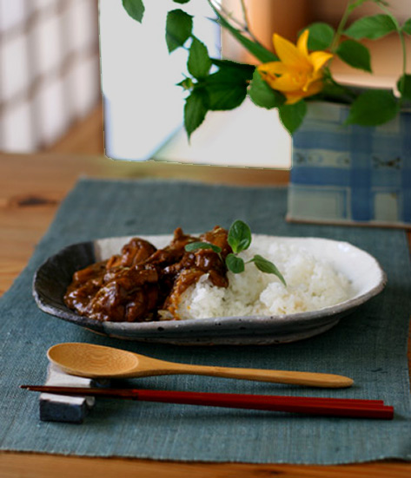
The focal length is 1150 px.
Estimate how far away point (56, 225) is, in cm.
101.8
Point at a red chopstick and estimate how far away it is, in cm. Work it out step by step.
Pixel: (237, 401)
Endpoints: (21, 385), (391, 411)
Apparent size = √((391 - 21)² + (411 - 385)²) = 371 px
Real size ≈ 22.3 cm
Depth = focal length · real size / apparent size = 1150 · 22.3 / 371 = 69.1 cm
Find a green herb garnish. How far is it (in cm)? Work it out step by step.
Pixel: (237, 246)
Endpoints: (190, 242), (286, 283)
Apparent size = √((286 - 190)² + (283 - 242)²) = 104 px
Real size ≈ 7.1 cm
Depth = focal length · real size / apparent size = 1150 · 7.1 / 104 = 78.5 cm
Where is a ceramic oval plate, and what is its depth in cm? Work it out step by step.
Pixel: (223, 325)
Endpoints: (33, 294), (372, 297)
Apparent size = √((372 - 33)² + (297 - 294)²) = 339 px
Real size ≈ 22.6 cm
Depth = focal length · real size / apparent size = 1150 · 22.6 / 339 = 76.7 cm
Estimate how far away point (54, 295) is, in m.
0.814
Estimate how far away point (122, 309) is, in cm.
76.5
